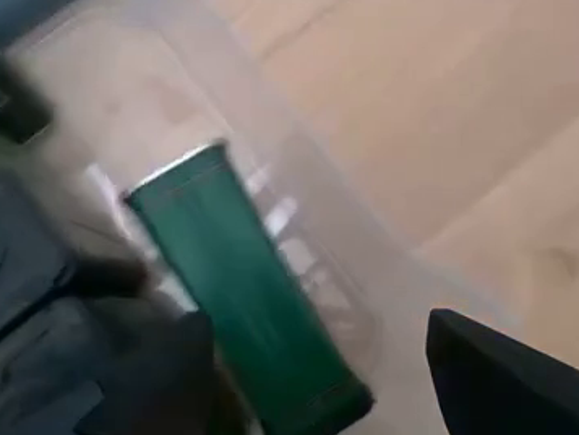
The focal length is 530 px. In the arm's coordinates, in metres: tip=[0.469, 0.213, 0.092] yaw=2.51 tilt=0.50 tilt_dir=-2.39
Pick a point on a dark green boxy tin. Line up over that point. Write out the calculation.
Dark green boxy tin: pixel (310, 398)
Going straight down, the gripper lands at: (294, 337)
Error right in the picture ≈ 0.005 m
Error up in the picture ≈ -0.015 m
Picture right, in the arm's axes = (cos(yaw), sin(yaw)) = (cos(2.51), sin(2.51)) = (-0.807, 0.590)
Picture up, in the arm's axes = (-sin(yaw), cos(yaw)) = (-0.590, -0.807)
Move = error right × picture right + error up × picture up = 0.005 × (-0.807, 0.590) + (-0.015) × (-0.590, -0.807) = (0.005, 0.015) m
Goal = tip + move = (0.469, 0.213) + (0.005, 0.015) = (0.474, 0.228) m
Distance to move = √(0.005² + 0.015²) = 0.016 m
Lined up to begin with (within 0.02 m)? 0.016 < 0.02, so yes
